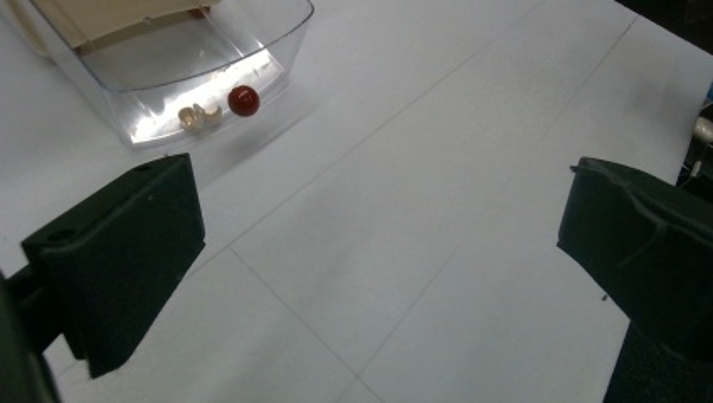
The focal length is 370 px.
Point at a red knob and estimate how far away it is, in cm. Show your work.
Position in the image: (244, 101)
Edge pixels: (227, 101), (259, 101)
Apparent size = 259 - 227 = 32 px
True size ≈ 1.7 cm
Depth = focal length · true size / apparent size = 370 · 1.7 / 32 = 19.7 cm
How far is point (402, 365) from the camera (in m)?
0.180
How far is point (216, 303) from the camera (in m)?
0.175
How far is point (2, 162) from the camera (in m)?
0.186
